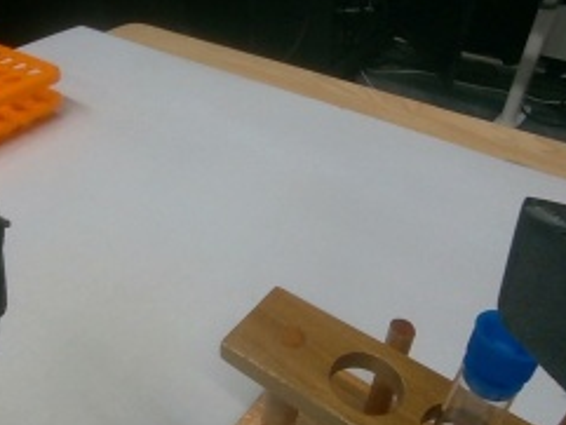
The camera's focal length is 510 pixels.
(1) Would the point at (x=344, y=198) be farther from the viewpoint than the blue-capped tube at (x=482, y=374)?
1) No
2) Yes
Solution: 2
(2) how far apart the point at (x=435, y=3) and the blue-capped tube at (x=482, y=374)
1) 8252 mm
2) 3944 mm
3) 1885 mm
Solution: 3
(3) Could you estimate how much farther the point at (x=435, y=3) is from the camera than the point at (x=99, y=407)?
1) 746 mm
2) 1563 mm
Solution: 2
(4) delta depth the point at (x=351, y=45) vs the point at (x=313, y=285)?
1) 2534 mm
2) 3977 mm
3) 6242 mm
4) 1614 mm
Solution: 4
(5) How much distance separates the camera from the point at (x=217, y=99)?
1) 4073 mm
2) 500 mm
3) 1006 mm
4) 2024 mm
Solution: 2
(6) Checking: how far is the point at (x=24, y=59) from my camera right now?
1) 951 mm
2) 447 mm
Solution: 2
